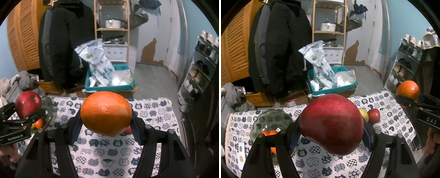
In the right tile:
### Please determine how far apart the tablecloth near column 392, row 116 and the black coat near column 280, row 52 are. Roughly is fine. Don't use digits.
Seven hundred sixty-five millimetres

### i need the depth for the black coat near column 280, row 52
Roughly is fine. Don't use digits.
Three hundred ninety-five millimetres

### What's the camera depth reading for the spot at pixel column 268, row 120? Roughly is fine. Don't use digits.
Three hundred ten millimetres

### What margin of depth does the spot at pixel column 364, row 78 have over the tablecloth near column 392, row 116? Roughly is fine. Don't use digits.
One thousand six millimetres

